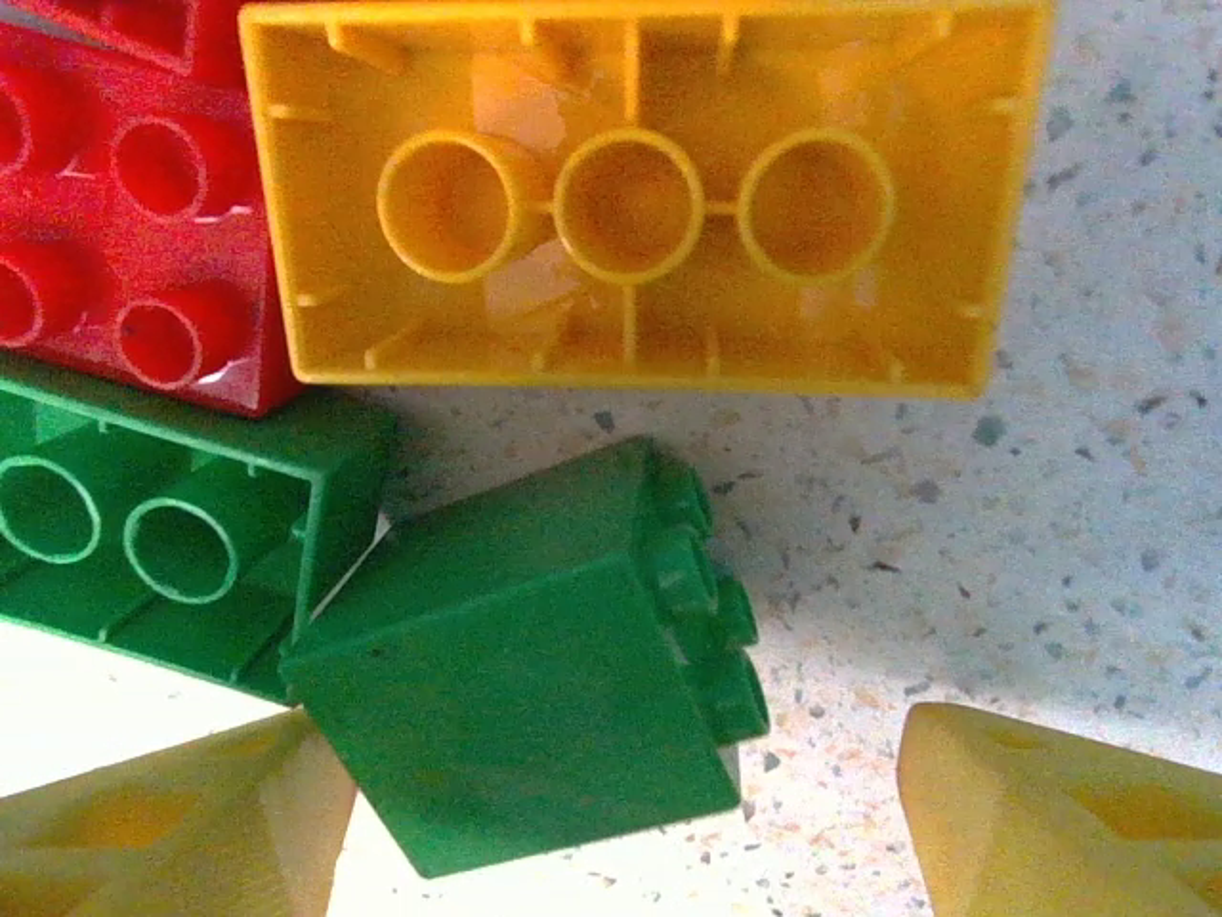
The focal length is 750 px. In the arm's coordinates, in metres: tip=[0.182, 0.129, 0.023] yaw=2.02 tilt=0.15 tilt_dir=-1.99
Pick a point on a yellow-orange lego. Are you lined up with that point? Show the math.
Yellow-orange lego: pixel (760, 195)
Where the gripper would land: (625, 743)
Gap right in the picture ≈ 0.013 m
Gap up in the picture ≈ 0.065 m
Picture right, in the arm's axes = (cos(yaw), sin(yaw)) = (cos(2.02), sin(2.02)) = (-0.434, 0.901)
Picture up, in the arm's axes = (-sin(yaw), cos(yaw)) = (-0.901, -0.434)
Move = gap right × picture right + gap up × picture up = 0.013 × (-0.434, 0.901) + 0.065 × (-0.901, -0.434) = (-0.064, -0.016) m
Target = tip + move = (0.182, 0.129) + (-0.064, -0.016) = (0.118, 0.113) m
Length of the move = √((-0.064)² + (-0.016)²) = 0.066 m
Lined up (within 0.02 m)? 0.066 ≥ 0.02, so no
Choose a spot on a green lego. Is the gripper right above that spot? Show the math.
Green lego: pixel (527, 679)
Where the gripper would land: (625, 743)
Gap right in the picture ≈ -0.008 m
Gap up in the picture ≈ 0.020 m
Picture right, in the arm's axes = (cos(yaw), sin(yaw)) = (cos(2.02), sin(2.02)) = (-0.434, 0.901)
Picture up, in the arm's axes = (-sin(yaw), cos(yaw)) = (-0.901, -0.434)
Move = gap right × picture right + gap up × picture up = -0.008 × (-0.434, 0.901) + 0.020 × (-0.901, -0.434) = (-0.015, -0.016) m
Target = tip + move = (0.182, 0.129) + (-0.015, -0.016) = (0.167, 0.113) m
Length of the move = √((-0.015)² + (-0.016)²) = 0.022 m
Lined up (within 0.02 m)? 0.022 ≥ 0.02, so no
